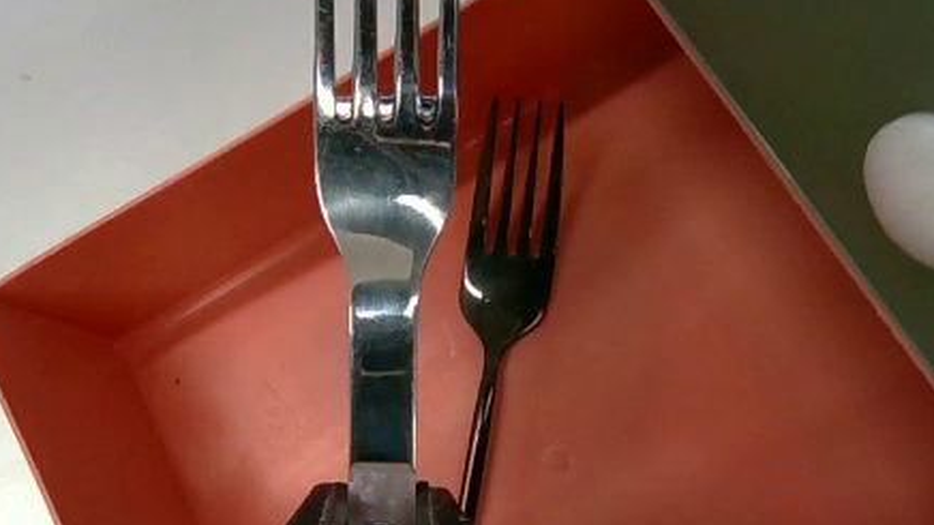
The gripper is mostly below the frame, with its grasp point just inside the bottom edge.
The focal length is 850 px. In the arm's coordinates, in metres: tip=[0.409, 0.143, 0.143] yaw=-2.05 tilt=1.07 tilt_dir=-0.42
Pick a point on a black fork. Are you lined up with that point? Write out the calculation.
Black fork: at (508, 264)
Spot straight below the gripper: (380, 506)
Gap right in the image ≈ 0.026 m
Gap up in the image ≈ 0.065 m
Image right, in the arm's axes = (cos(yaw), sin(yaw)) = (cos(-2.05), sin(-2.05)) = (-0.461, -0.887)
Image up, in the arm's axes = (-sin(yaw), cos(yaw)) = (0.887, -0.461)
Move = gap right × image right + gap up × image up = 0.026 × (-0.461, -0.887) + 0.065 × (0.887, -0.461) = (0.046, -0.053) m
Goal = tip + move = (0.409, 0.143) + (0.046, -0.053) = (0.455, 0.090) m
Distance to move = √(0.046² + (-0.053)²) = 0.070 m
Lined up (within 0.02 m)? 0.070 ≥ 0.02, so no
